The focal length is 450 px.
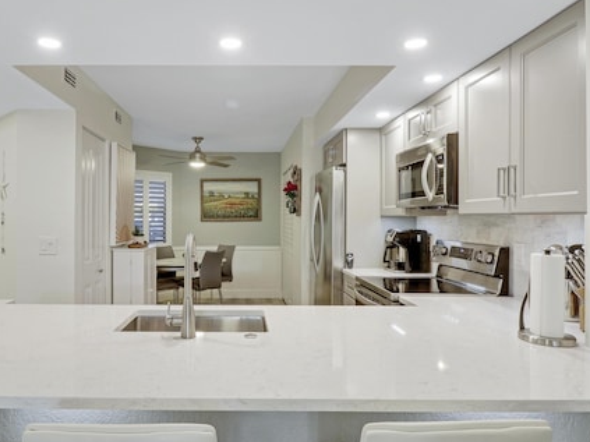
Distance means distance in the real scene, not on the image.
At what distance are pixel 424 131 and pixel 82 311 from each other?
238cm

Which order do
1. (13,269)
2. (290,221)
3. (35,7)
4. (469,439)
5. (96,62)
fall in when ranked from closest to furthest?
1. (469,439)
2. (35,7)
3. (96,62)
4. (13,269)
5. (290,221)

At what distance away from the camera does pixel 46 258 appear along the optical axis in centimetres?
313

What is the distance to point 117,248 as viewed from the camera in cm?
413

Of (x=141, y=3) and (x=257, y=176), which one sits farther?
(x=257, y=176)

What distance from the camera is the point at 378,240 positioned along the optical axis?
4.09 m

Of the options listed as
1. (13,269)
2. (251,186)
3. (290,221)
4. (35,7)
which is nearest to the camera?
(35,7)

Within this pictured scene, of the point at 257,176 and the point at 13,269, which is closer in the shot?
the point at 13,269

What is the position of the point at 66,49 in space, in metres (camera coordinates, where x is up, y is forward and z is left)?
(0.82, 2.06, 1.09)

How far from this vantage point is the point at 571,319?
2.11 metres

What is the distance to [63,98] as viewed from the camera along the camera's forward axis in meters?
2.95

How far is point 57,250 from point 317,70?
239 centimetres

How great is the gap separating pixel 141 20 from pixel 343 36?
87 cm

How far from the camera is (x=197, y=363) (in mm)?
1323

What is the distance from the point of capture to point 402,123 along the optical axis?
3.56 m

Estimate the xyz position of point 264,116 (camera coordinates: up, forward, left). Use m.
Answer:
(1.17, 5.13, 0.36)

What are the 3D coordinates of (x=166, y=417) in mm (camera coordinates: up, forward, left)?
(-612, 1354, 400)

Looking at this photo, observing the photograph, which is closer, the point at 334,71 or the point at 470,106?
the point at 470,106

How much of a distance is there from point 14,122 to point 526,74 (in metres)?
3.23

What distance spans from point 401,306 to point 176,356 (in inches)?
57.5

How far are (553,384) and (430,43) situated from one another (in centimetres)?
154

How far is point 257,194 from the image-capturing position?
25.2ft

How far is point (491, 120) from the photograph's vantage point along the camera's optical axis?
7.74 feet
